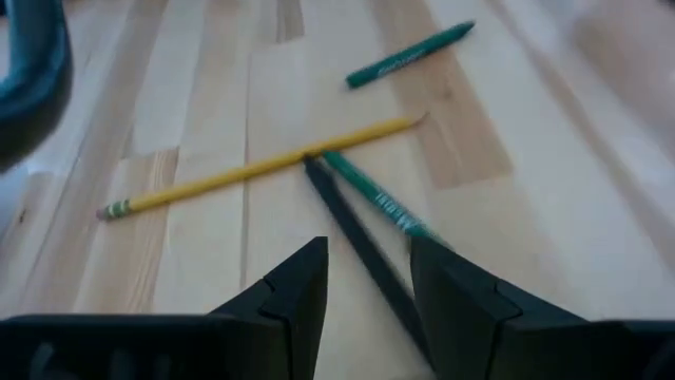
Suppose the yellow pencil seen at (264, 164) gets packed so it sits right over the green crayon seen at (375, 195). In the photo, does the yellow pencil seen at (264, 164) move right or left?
Right
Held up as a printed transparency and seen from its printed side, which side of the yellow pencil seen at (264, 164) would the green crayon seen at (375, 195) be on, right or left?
Right
